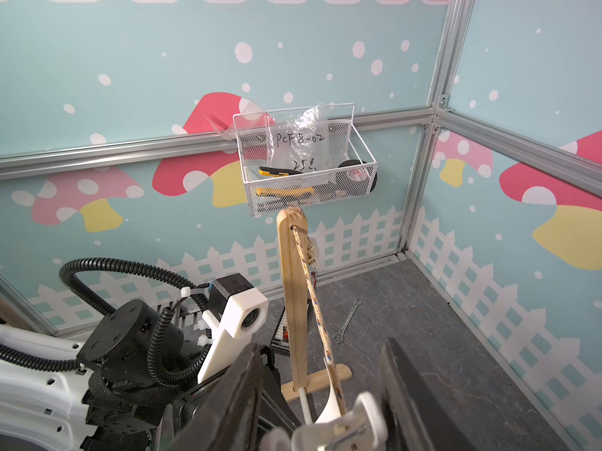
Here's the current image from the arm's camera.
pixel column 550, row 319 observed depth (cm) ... 46.3
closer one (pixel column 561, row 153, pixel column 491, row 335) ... pixel column 561, row 153
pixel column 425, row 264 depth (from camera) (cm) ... 78.4
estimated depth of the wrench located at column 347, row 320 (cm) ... 65.3
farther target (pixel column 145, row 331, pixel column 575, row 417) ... pixel column 575, row 417
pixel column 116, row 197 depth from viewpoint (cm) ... 53.5
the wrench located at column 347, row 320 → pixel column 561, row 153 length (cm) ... 53.0
